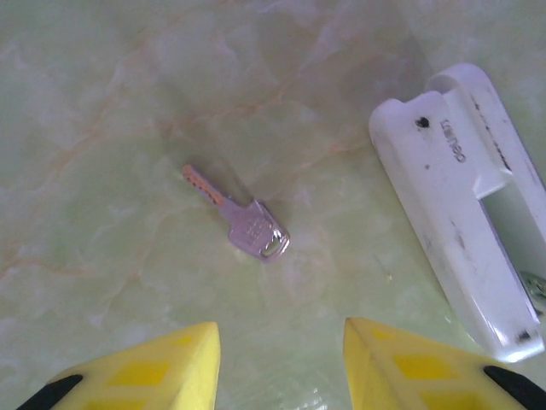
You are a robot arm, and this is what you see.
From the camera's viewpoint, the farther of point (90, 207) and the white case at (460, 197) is point (90, 207).
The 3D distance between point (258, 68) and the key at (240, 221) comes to 6.3 centimeters.
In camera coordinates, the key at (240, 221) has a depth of 14.0 centimeters.
